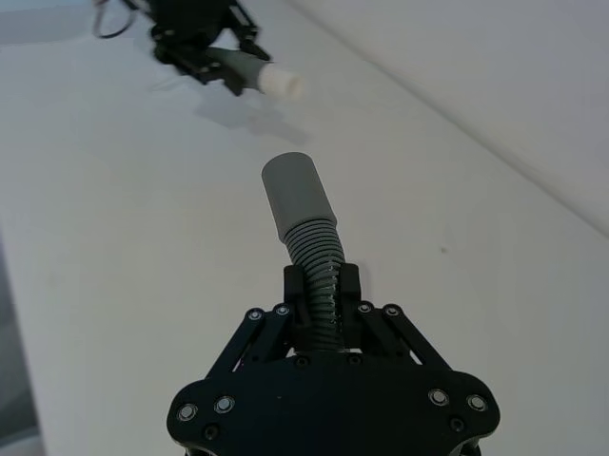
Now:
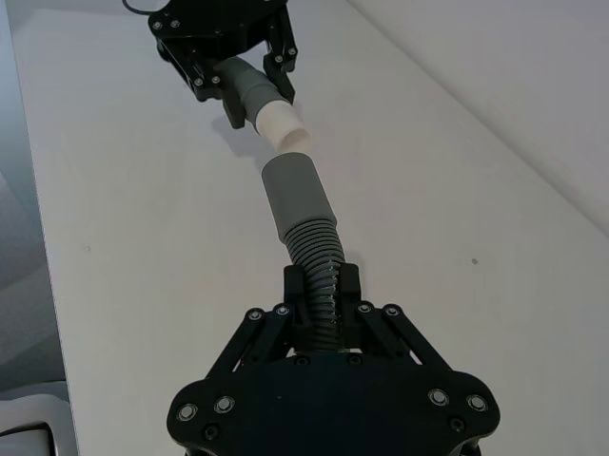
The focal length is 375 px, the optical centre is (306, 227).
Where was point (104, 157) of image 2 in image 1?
[62, 185]
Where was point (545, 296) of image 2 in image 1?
[509, 274]
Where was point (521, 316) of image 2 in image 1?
[487, 296]
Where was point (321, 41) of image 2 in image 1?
[275, 52]
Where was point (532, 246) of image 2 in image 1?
[493, 227]
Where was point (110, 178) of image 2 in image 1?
[70, 205]
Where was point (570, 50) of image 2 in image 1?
[505, 38]
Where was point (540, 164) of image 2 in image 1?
[495, 149]
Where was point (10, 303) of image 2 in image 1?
out of view
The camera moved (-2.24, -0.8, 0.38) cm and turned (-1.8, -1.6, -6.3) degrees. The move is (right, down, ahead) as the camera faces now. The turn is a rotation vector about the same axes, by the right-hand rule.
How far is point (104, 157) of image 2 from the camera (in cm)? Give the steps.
Same point in image 1: (62, 185)
Lens distortion: small
Without the rotation = (62, 185) rotated by (1.8, 1.6, 6.3) degrees = (82, 148)
Shift in x = 82 - 104 = -22 px
Pixels from centre = 82 - 306 = -224 px
Depth = (focal length * move right - pixels from centre * move ahead) / shift = (375 * (-2.24) - (-224) * 0.38) / (-22) = (-840 - (-85.12)) / (-22) = -754.88 / (-22) = 34.3 cm
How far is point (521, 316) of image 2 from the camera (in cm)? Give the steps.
Same point in image 1: (487, 296)
Lens distortion: small
Without the rotation = (487, 296) rotated by (1.8, 1.6, 6.3) degrees = (491, 305)
Shift in x = 491 - 521 = -30 px
Pixels from centre = 491 - 306 = 185 px
Depth = (focal length * move right - pixels from centre * move ahead) / shift = (375 * (-2.24) - 185 * 0.38) / (-30) = (-840 - 70.3) / (-30) = -910.3 / (-30) = 30.3 cm
